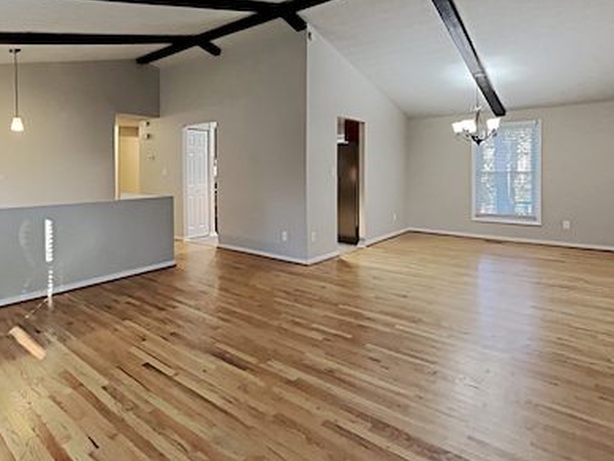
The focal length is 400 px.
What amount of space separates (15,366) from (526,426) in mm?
3034

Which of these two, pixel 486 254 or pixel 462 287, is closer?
pixel 462 287

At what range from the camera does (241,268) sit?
522 centimetres

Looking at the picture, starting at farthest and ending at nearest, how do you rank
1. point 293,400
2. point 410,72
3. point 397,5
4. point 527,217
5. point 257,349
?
point 527,217
point 410,72
point 397,5
point 257,349
point 293,400

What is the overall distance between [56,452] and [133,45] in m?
4.72

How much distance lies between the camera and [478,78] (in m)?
6.03

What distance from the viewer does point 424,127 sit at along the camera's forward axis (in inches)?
320

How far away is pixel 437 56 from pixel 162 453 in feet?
17.9

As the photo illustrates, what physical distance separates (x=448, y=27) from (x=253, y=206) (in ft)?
11.0

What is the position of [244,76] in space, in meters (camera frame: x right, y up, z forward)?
(-0.94, 2.27, 5.61)

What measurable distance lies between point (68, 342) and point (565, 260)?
6.29 meters

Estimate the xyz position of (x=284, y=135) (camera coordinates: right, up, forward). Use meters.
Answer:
(-0.34, 1.31, 5.35)

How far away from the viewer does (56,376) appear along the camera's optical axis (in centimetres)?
251

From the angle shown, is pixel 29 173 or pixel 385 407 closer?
pixel 385 407

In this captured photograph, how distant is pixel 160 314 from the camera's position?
11.9 ft

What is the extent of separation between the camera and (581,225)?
23.6 ft

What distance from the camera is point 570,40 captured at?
16.2 ft

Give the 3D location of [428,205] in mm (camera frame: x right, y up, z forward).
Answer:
(2271, 576, 8335)

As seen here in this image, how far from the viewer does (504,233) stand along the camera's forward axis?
7794 mm

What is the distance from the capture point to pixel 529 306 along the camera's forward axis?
4.31 meters

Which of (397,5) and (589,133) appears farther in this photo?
(589,133)

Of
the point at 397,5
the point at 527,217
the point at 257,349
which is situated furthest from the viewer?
the point at 527,217

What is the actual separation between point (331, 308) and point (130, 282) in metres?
2.27
